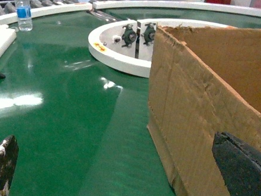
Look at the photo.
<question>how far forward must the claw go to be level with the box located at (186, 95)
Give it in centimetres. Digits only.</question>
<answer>15.6</answer>
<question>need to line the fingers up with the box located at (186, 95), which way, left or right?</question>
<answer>right</answer>
